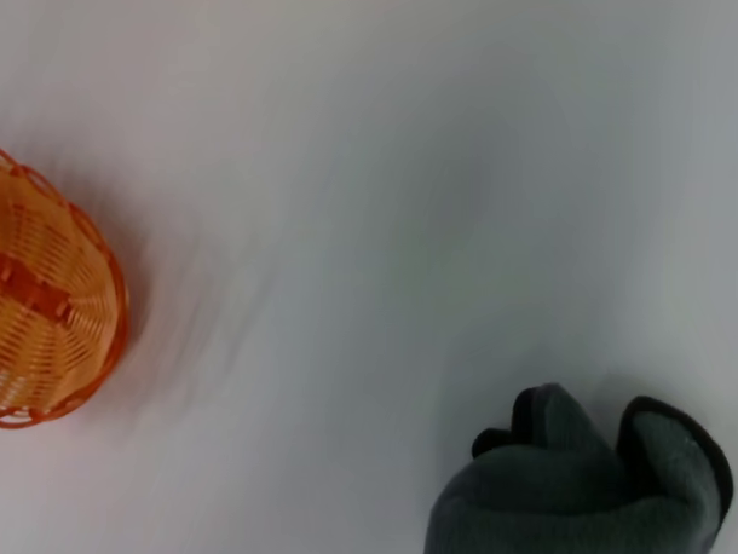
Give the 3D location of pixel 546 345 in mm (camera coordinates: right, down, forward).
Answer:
(73, 28, 311)

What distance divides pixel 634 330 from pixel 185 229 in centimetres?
19.3

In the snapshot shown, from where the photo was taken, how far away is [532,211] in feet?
1.026

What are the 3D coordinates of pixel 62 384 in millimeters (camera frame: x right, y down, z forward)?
(-129, 45, 316)

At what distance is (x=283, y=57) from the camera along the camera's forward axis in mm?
325

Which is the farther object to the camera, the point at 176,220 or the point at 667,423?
the point at 176,220

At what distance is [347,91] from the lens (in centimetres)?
32.2

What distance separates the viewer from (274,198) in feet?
1.065

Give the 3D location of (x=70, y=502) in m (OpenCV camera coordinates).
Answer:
(-0.131, 0.099, 0.332)

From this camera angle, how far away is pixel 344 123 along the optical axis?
0.322 metres

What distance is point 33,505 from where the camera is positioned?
33.4cm

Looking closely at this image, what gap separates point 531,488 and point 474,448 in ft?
0.197

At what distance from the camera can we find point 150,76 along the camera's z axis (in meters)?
0.332

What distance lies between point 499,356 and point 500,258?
0.041m

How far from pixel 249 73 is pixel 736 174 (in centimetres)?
20.5

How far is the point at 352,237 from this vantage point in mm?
321

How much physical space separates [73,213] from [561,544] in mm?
231

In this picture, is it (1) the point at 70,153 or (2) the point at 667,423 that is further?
(1) the point at 70,153

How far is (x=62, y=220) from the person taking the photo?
31.0cm

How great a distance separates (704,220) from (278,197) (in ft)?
0.573
